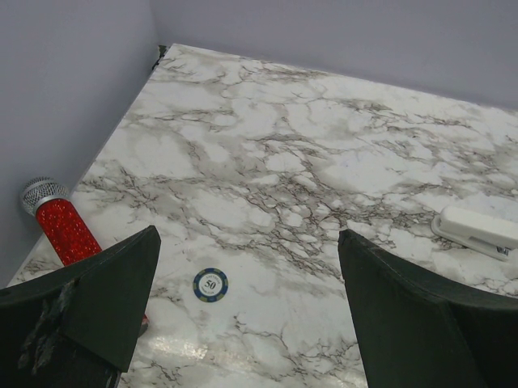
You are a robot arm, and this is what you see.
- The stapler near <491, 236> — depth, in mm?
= 386
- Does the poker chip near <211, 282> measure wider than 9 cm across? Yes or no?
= No
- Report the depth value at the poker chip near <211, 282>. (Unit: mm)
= 364
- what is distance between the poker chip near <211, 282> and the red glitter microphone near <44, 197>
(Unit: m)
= 0.217
